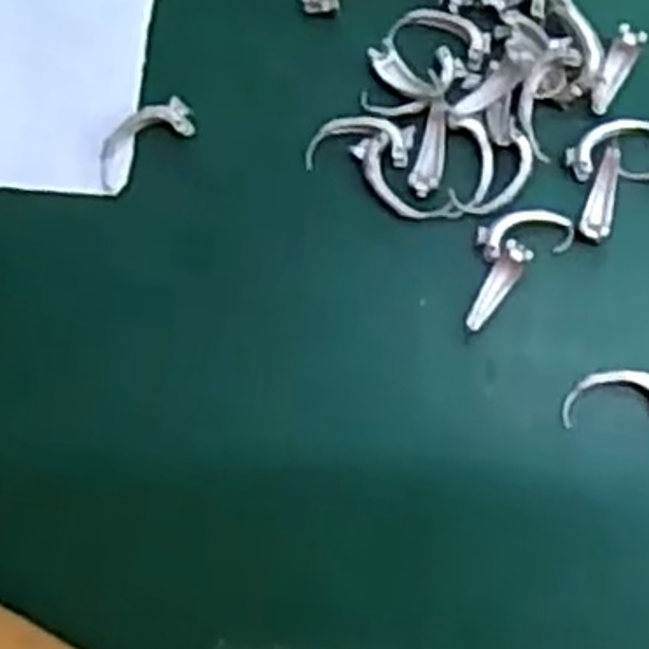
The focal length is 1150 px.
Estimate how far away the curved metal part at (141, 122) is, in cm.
24.2
